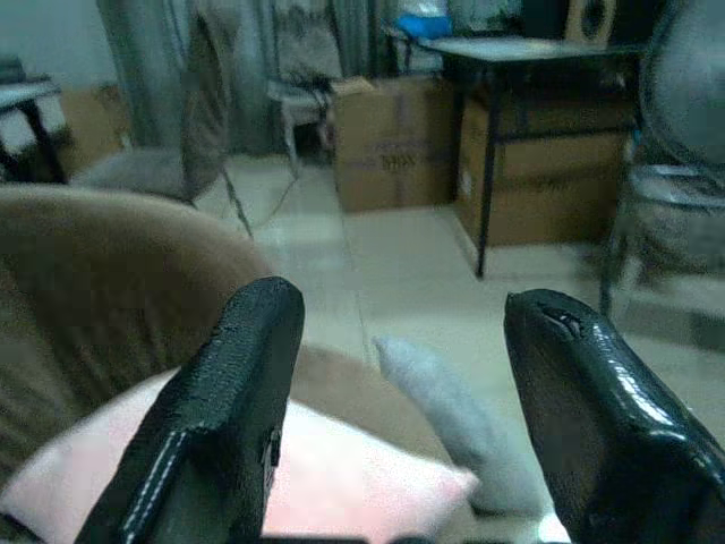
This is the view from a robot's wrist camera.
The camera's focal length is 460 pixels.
**Question:** Need the farther of the spot at 175,286 and the spot at 342,508 from the camera.
**Answer:** spot at 175,286

**Question:** Which of the spot at 205,61 and the spot at 28,394 is at the greater distance from the camera?
**Answer:** spot at 205,61

**Question:** In this picture, how far from the camera is the spot at 657,222 (metres)? Number only.
**Answer:** 1.011

**Question:** So how far away from us is the spot at 146,376 in this picture (metres)? Number only.
**Answer:** 0.619

**Question:** How far off is the spot at 101,289 from whoever took this picture (metres)? Number only.
**Answer:** 0.578

**Question:** How far apart are the spot at 205,61 and the spot at 175,286 in real space, point to point (metres)? Number only.
**Answer:** 0.833

**Question:** Find the real distance, not the image one, between the spot at 146,376 and the spot at 28,394. Answer in metres. Number only.
**Answer:** 0.129

